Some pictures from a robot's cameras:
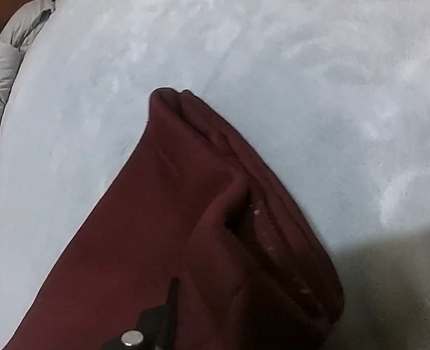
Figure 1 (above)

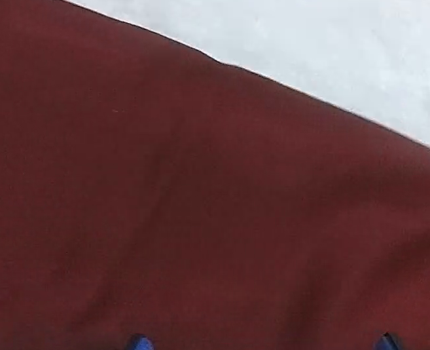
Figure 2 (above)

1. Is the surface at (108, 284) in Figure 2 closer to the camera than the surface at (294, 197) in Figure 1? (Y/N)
N.
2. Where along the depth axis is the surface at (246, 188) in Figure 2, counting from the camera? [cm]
18.6 cm.
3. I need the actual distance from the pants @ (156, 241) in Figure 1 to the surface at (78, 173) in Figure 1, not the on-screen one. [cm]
14.4 cm.
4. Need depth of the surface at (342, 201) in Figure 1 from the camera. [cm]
9.8 cm.
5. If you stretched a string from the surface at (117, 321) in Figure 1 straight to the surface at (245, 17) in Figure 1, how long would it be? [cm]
21.1 cm.
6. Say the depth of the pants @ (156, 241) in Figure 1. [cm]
14.4 cm.
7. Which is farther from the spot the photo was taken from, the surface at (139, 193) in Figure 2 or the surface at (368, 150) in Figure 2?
The surface at (368, 150) in Figure 2.
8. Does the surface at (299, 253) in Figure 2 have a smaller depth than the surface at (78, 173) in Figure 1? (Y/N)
Y.
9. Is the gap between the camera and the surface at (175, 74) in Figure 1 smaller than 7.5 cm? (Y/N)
N.
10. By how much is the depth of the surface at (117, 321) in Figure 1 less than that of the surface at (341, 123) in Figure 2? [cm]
7.8 cm.
